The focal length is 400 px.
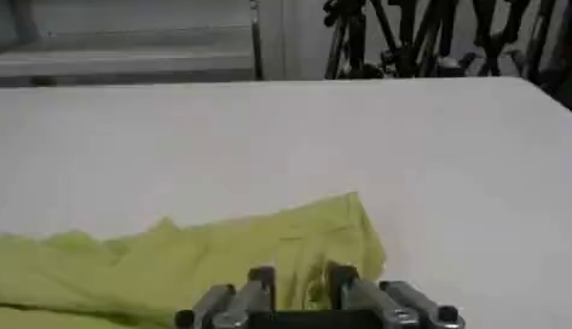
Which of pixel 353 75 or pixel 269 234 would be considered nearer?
pixel 269 234

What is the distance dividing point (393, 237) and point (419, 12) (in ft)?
3.267

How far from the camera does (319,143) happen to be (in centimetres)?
43.8

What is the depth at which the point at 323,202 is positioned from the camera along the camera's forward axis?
1.037 feet

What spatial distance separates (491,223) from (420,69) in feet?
3.086

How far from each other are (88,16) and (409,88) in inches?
51.89

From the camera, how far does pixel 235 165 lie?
0.403 metres

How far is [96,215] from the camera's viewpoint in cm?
33.6

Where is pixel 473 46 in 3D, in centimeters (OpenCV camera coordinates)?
(59.1, -37.0, 127.1)

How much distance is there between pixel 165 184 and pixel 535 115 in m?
0.427

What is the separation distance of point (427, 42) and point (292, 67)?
56.8cm

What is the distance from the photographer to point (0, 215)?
0.345 meters

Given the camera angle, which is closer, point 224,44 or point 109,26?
point 224,44

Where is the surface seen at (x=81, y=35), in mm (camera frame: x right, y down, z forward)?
(-730, -457, 1469)

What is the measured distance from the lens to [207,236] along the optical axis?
295 mm

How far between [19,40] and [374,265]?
1.639 m

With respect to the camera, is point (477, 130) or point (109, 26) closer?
point (477, 130)

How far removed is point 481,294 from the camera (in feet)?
0.768

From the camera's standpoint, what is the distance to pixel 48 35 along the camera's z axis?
1513mm

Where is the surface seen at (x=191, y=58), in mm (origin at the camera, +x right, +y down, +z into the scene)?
(-251, -280, 1093)

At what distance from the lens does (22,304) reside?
24.3 cm

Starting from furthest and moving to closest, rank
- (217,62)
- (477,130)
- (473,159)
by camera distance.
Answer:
(217,62) > (477,130) > (473,159)

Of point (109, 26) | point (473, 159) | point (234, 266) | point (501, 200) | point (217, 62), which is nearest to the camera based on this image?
point (234, 266)
